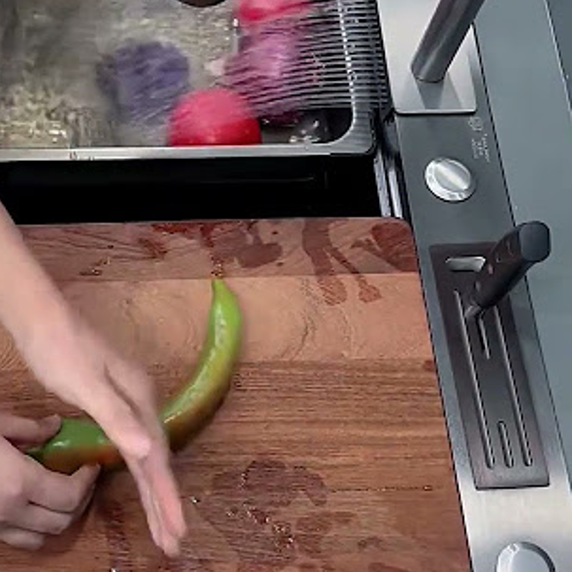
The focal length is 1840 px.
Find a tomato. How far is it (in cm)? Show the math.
Location: (212, 119)
Endpoints: (170, 119), (257, 123)
Apparent span = √((257 − 170)² + (123 − 119)²) = 87 px
Actual span ≈ 6.5 cm
Distance = focal length × actual span / apparent span = 1840 × 6.5 / 87 = 137.5 cm
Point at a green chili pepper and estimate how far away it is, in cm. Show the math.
Location: (178, 408)
Endpoints: (51, 471), (240, 335)
Apparent span = √((240 − 51)² + (471 − 335)²) = 233 px
Actual span ≈ 14.7 cm
Distance = focal length × actual span / apparent span = 1840 × 14.7 / 233 = 116.1 cm
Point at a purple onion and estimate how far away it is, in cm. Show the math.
Location: (270, 72)
Endpoints: (270, 121), (272, 25)
Apparent span = √((272 − 270)² + (121 − 25)²) = 96 px
Actual span ≈ 7.4 cm
Distance = focal length × actual span / apparent span = 1840 × 7.4 / 96 = 141.8 cm
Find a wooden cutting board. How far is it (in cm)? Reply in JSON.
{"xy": [265, 454], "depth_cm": 117.5}
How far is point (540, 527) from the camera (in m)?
1.19
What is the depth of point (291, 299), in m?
1.23
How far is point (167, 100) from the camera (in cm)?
142.5
